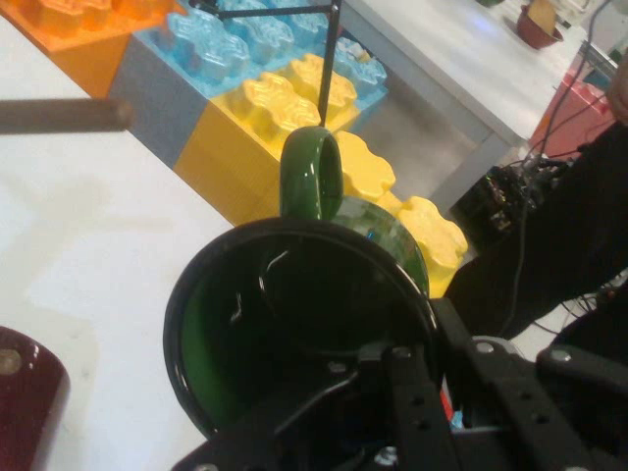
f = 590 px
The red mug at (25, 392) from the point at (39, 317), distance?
roughly 0.166 m
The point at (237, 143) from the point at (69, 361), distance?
roughly 0.507 m
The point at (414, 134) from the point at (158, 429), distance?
roughly 2.118 m
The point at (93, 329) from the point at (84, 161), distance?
roughly 0.175 m
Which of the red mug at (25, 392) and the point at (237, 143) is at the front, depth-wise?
the red mug at (25, 392)
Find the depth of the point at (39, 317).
roughly 0.431 m
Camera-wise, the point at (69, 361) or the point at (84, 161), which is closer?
the point at (69, 361)
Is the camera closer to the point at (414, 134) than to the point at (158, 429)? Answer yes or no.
no
